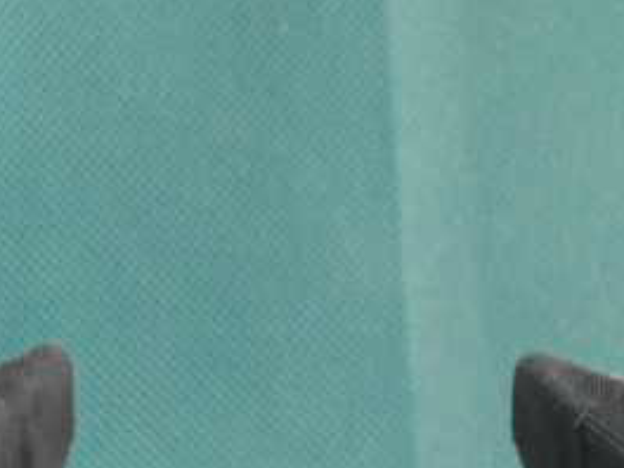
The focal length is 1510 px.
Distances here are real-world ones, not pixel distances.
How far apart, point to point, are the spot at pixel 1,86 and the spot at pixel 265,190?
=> Close to 45 millimetres.
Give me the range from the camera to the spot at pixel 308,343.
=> 239 millimetres, roughly.
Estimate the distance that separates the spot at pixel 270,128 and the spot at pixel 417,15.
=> They're about 31 millimetres apart.
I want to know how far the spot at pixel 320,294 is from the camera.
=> Looks like 241 millimetres.
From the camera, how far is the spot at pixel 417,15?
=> The depth is 249 millimetres.
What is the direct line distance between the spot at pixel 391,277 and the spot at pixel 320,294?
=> About 12 millimetres.
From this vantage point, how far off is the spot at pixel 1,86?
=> 240 millimetres or so.
